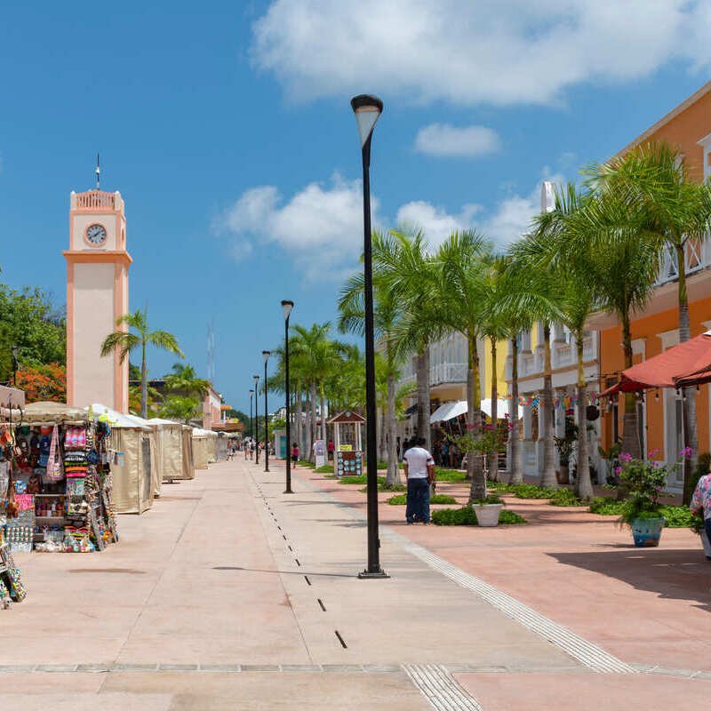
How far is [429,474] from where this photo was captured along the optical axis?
1872 cm

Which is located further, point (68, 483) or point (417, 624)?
point (68, 483)

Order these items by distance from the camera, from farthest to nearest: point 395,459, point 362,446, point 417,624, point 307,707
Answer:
1. point 362,446
2. point 395,459
3. point 417,624
4. point 307,707

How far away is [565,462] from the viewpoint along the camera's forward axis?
29562 mm

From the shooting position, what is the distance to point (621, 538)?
15.8 metres

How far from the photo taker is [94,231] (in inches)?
2564

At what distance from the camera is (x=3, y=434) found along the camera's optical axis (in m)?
10.8

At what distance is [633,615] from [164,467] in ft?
104

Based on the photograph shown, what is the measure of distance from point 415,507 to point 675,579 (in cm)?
801

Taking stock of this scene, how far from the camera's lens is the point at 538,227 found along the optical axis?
21.2 metres

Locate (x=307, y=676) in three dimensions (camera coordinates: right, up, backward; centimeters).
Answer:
(-33, -216, -674)

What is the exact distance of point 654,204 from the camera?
17.1 meters

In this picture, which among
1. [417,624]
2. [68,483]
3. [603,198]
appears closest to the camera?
[417,624]

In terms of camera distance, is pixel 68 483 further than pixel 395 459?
No

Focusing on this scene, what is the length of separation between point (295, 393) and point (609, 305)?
50.9 meters

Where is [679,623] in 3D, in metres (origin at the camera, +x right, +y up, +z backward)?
(2.78, -2.30, -8.58)

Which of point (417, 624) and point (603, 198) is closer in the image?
point (417, 624)

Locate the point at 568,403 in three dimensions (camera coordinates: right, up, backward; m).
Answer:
(7.17, -1.63, -33.72)

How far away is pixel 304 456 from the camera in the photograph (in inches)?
2694

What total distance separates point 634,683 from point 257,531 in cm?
1195

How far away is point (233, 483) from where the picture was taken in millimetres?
39188

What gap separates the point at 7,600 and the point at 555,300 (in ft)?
47.7

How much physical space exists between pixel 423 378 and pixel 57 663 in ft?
66.9
